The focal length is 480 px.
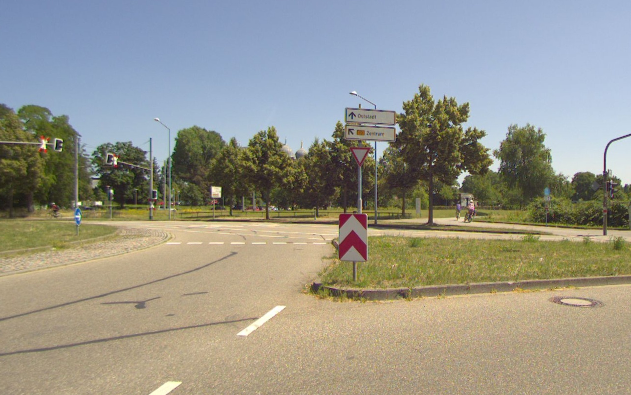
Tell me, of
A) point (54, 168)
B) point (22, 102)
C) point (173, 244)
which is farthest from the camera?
point (54, 168)

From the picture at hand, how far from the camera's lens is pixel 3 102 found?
62.9 meters

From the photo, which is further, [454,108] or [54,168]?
[54,168]

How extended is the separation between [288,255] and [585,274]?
720cm

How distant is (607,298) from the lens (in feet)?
23.1

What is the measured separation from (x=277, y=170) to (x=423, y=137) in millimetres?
20005

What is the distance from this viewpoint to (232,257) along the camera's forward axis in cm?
1237

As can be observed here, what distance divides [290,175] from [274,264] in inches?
1519

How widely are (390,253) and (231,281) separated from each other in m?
4.27

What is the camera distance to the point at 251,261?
1160 cm

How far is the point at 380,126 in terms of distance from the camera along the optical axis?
18470mm

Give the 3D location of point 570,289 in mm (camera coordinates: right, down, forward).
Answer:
(4281, 1480, 7695)

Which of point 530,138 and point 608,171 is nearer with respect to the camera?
point 608,171

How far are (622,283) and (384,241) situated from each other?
6.99 m

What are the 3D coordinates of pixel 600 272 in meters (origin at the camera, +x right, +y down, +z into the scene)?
(5.37, 1.36, 8.60)

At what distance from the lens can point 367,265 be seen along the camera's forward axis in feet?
29.8

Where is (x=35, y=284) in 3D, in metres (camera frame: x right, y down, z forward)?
(-4.57, 1.37, 8.39)

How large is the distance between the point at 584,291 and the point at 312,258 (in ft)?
21.4

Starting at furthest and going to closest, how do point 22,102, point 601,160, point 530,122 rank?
point 22,102 → point 530,122 → point 601,160

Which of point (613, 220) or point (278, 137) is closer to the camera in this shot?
point (613, 220)

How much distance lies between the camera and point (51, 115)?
218 ft

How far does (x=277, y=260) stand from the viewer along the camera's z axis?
11.7 metres

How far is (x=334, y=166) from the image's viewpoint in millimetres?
45791
